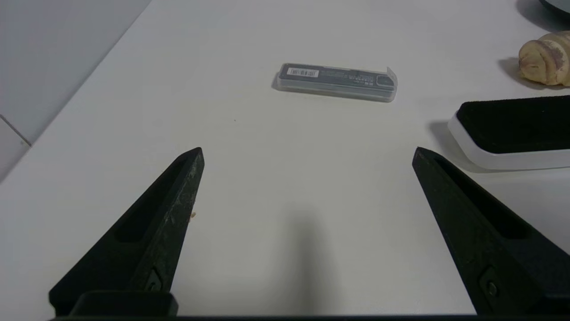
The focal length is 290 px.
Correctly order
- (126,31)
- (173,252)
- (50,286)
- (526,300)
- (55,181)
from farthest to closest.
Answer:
1. (126,31)
2. (55,181)
3. (50,286)
4. (173,252)
5. (526,300)

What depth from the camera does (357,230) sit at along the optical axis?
21.2 cm

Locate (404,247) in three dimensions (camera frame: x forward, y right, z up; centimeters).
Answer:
(20.2, 8.6, -6.3)

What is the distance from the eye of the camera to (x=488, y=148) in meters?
0.219

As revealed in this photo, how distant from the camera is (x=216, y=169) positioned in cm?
25.4

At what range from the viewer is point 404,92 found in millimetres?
312

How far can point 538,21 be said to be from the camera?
39.9cm

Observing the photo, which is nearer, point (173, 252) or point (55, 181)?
point (173, 252)

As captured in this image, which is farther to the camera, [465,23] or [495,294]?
[465,23]

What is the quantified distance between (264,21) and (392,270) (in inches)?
15.14

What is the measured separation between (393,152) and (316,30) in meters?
0.237

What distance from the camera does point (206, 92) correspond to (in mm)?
326

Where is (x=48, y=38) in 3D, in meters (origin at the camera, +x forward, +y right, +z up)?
(0.305, -0.250, 0.129)

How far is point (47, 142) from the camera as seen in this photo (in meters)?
0.286

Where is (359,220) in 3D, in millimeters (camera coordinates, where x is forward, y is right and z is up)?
(217, 59, -47)

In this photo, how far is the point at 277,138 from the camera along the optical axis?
0.900ft

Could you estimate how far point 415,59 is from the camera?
35.3 centimetres

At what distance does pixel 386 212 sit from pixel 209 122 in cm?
18.9

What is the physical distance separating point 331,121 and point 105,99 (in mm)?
258

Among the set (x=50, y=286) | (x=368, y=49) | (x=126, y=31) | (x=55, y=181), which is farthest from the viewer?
(x=126, y=31)

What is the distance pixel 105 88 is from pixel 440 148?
0.372m

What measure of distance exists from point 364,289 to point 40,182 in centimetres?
28.5
